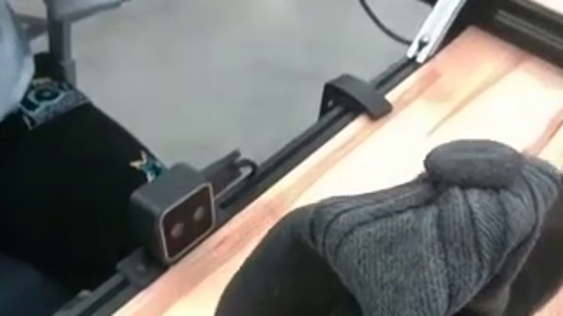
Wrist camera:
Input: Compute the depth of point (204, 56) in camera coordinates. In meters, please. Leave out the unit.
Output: 2.0
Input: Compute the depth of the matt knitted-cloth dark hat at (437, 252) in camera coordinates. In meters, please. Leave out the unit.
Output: 0.1
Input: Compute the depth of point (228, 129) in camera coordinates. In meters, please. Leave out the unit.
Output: 1.8
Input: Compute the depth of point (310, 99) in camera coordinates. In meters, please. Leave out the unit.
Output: 1.9
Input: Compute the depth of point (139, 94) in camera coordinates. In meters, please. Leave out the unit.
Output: 1.8
